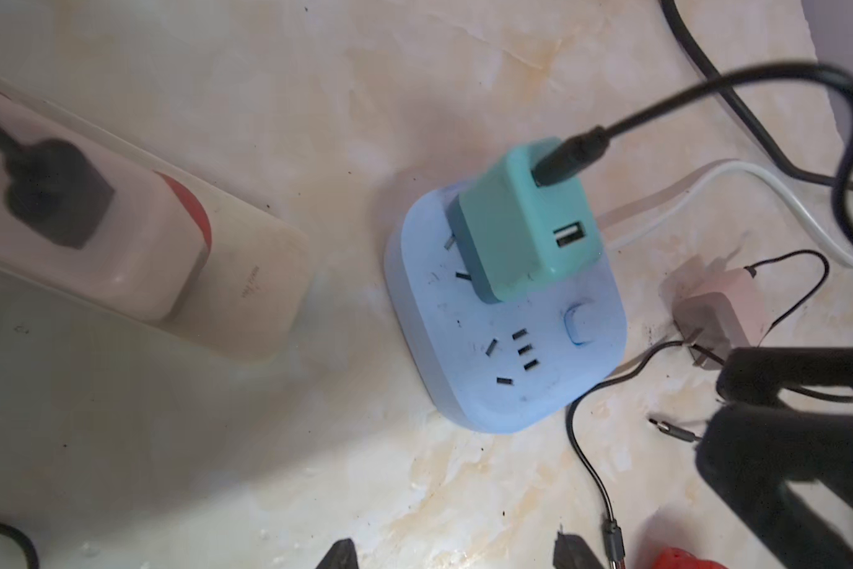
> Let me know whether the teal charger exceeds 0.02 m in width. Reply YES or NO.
YES
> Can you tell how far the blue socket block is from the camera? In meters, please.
0.163 m
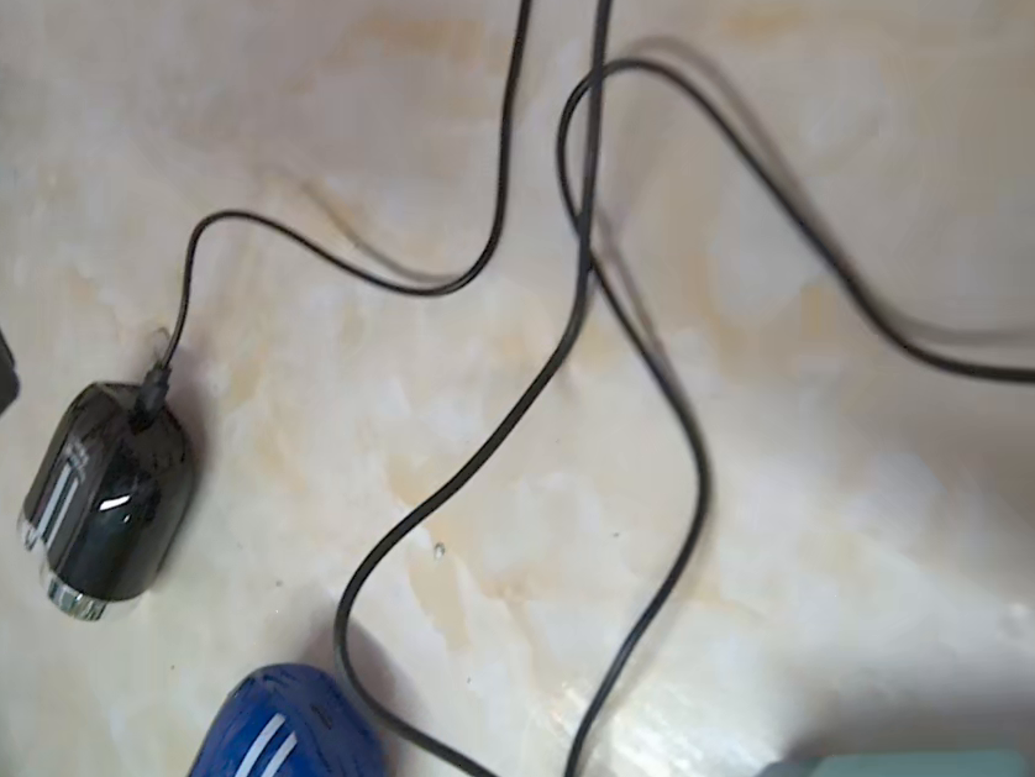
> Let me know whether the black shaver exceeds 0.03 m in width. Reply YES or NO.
YES
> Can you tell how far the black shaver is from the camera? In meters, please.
0.266 m
